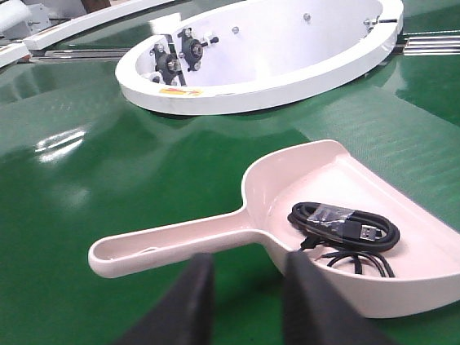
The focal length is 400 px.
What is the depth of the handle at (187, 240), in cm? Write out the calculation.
Actual span ≈ 12.3 cm
Edges: (89, 262), (251, 226)
Apparent span = √((251 − 89)² + (262 − 226)²) = 166 px
Distance = focal length × actual span / apparent span = 400 × 12.3 / 166 = 29.6 cm
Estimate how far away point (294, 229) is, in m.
0.394
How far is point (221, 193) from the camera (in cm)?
47.0
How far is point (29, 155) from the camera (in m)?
0.649
